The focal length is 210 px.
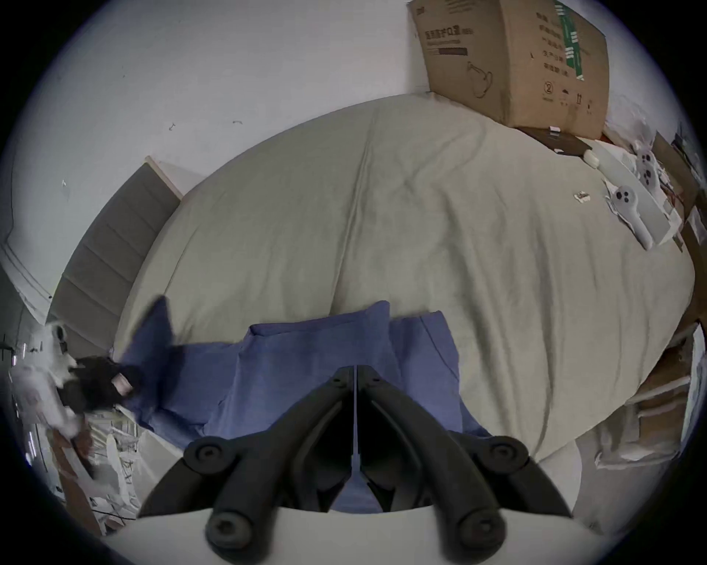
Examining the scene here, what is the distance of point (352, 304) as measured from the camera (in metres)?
0.215

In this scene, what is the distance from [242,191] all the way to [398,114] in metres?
0.516

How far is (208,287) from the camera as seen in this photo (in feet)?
1.031

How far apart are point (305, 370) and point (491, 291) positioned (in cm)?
18.8

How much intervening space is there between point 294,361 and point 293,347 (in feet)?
0.047

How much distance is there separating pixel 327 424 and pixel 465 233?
23.4cm

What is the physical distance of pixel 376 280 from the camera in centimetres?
22.1

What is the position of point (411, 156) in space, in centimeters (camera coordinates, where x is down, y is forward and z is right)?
(-23.4, 33.3, 10.8)

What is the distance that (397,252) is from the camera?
232 mm

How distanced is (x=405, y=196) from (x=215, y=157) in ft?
3.743

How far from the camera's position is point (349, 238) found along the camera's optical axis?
0.265m

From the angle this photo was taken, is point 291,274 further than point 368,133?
No

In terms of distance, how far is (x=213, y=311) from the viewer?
27.8 cm

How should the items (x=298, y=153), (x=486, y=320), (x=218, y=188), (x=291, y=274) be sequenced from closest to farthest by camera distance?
(x=486, y=320), (x=291, y=274), (x=298, y=153), (x=218, y=188)

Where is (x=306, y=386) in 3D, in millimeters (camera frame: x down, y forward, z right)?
(86, 158, -39)

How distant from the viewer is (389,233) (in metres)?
0.250

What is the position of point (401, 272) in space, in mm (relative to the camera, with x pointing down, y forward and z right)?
(-11, 217, 50)

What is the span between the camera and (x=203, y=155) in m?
0.806

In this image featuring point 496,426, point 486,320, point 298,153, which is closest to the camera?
point 496,426

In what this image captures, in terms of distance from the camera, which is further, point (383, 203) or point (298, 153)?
point (298, 153)

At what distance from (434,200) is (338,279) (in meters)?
0.169

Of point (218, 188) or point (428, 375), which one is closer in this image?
point (428, 375)

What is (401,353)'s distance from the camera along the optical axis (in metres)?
0.146
